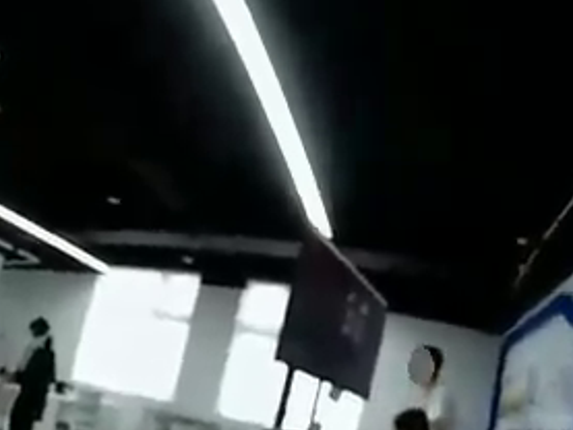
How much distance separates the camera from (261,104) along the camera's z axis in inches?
80.96

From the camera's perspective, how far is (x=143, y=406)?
4.388 metres

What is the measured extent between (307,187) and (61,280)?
4.373 meters

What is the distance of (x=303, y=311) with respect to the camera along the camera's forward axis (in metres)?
1.038

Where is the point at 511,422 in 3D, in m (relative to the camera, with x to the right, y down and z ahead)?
(1.936, 1.544, 3.002)

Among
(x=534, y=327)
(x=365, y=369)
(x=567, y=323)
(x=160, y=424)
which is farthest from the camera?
(x=160, y=424)

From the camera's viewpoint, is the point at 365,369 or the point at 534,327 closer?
the point at 365,369

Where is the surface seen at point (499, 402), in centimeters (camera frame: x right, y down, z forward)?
(209.0, 160.4, 355.8)

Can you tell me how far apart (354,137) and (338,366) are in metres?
1.750

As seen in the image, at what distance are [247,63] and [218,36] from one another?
40.7cm

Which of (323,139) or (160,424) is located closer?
(323,139)

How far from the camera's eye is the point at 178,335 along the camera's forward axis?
4.828m

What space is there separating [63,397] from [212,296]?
2.089 m

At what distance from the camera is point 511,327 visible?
3.915m

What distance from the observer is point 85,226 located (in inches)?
181.22

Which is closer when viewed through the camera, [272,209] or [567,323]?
[567,323]

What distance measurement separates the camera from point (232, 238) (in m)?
4.361

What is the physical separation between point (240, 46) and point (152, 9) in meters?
0.553

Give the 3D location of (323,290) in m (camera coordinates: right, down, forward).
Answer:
(0.096, 0.194, 1.121)

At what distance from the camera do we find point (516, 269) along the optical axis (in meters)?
3.688

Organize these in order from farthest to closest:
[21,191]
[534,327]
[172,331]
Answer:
[172,331] → [21,191] → [534,327]

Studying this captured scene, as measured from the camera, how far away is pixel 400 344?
14.271ft

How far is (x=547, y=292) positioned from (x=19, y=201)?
16.353ft
